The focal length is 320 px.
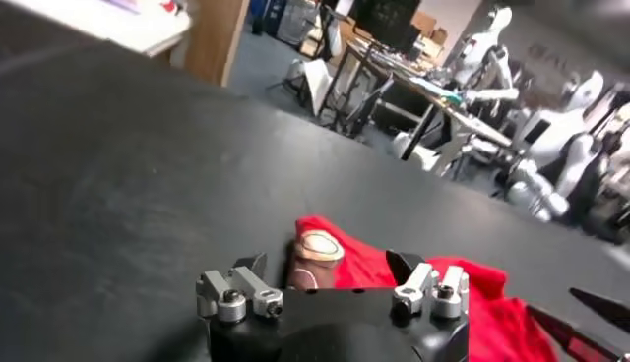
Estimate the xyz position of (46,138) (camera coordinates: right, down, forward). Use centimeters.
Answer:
(-23.6, -3.9, 28.1)

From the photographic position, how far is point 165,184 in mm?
301

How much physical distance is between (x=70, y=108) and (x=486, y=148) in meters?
2.13

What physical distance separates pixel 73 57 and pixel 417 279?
492mm

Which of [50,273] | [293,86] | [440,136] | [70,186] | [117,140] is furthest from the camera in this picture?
[293,86]

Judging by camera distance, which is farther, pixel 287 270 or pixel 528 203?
pixel 528 203

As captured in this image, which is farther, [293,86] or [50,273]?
[293,86]

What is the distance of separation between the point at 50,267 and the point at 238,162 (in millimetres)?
218

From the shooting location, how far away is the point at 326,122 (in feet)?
10.63

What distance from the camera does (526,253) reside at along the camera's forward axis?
1.803 ft

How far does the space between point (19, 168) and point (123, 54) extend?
0.32 metres

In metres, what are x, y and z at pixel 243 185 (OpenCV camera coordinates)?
(-0.079, 0.003, 0.355)

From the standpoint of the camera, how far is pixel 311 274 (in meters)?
0.24

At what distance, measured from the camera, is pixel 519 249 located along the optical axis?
54.9 cm

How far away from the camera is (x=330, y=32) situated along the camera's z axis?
11.719 ft

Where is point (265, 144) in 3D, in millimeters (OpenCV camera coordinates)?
(-71, -54, 456)

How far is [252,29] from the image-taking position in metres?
5.50

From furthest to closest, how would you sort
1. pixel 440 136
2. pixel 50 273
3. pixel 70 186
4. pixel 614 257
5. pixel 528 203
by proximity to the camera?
pixel 440 136 > pixel 528 203 > pixel 614 257 > pixel 70 186 > pixel 50 273

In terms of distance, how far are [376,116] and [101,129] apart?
12.947 ft

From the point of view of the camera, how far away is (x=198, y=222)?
27.9 cm

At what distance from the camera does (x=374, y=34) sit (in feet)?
6.80

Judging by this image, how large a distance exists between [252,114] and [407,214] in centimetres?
28.5

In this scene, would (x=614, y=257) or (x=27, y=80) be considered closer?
(x=27, y=80)
